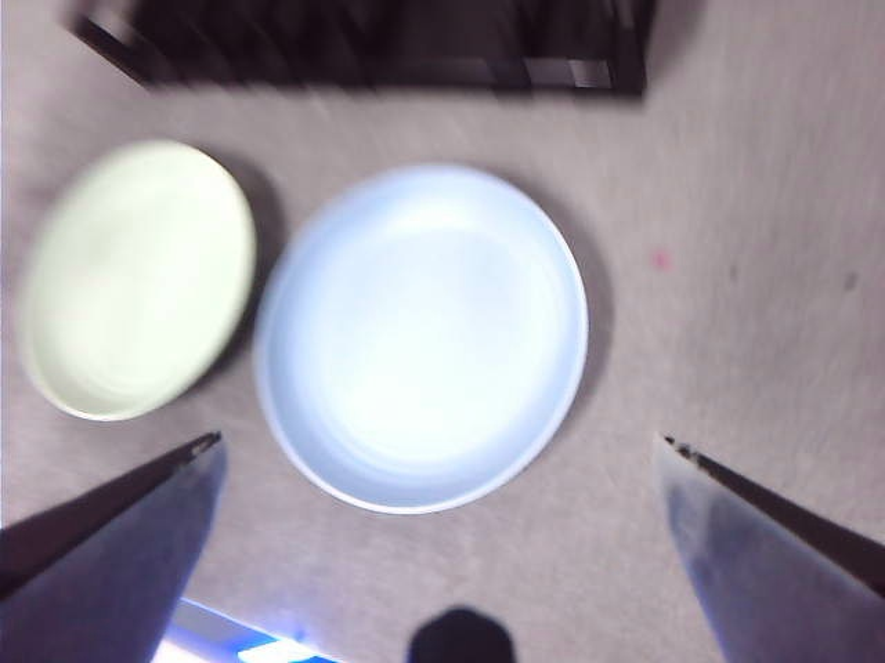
- How much more forward travel do the fingers need to be level with the green plate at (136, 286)? Reply in plain English.
- Ignoring sideways offset, the green plate is ahead of the fingertips along the gripper's pointing direction by 12.8 inches.
- How much do the fingers need to go left or right to get in line with the green plate? Reply in plain English.
- In the left-right direction, the green plate is displaced from the claw by 9.1 inches to the left.
